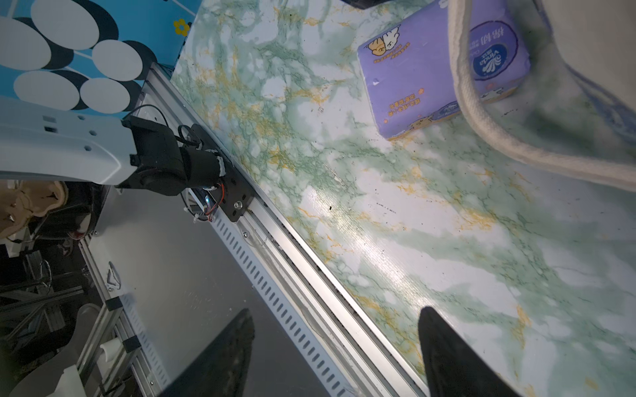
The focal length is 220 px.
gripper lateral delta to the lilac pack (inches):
2.9 to the right
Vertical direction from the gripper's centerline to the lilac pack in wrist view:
up
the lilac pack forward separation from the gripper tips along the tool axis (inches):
7.7
